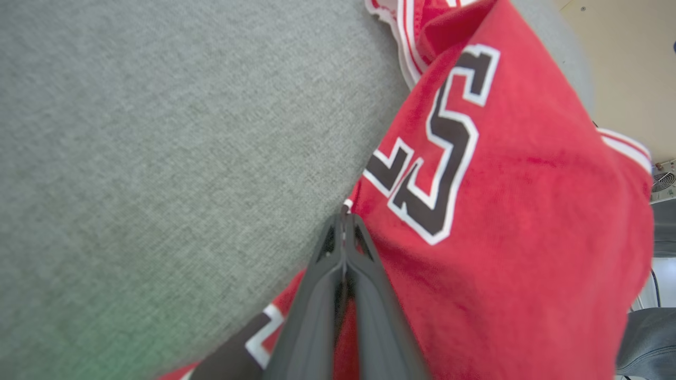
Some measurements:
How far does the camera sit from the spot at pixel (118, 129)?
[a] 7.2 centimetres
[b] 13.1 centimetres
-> a
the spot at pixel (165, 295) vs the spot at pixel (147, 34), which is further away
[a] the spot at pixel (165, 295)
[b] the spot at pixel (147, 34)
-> b
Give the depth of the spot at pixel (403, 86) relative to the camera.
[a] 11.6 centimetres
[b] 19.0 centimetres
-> a
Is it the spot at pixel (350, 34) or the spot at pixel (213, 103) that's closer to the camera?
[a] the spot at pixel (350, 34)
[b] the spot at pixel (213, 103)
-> b
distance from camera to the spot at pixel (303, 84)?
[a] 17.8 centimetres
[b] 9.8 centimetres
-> b
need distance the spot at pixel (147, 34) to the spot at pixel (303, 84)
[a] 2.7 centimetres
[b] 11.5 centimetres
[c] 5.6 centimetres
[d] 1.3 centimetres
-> c
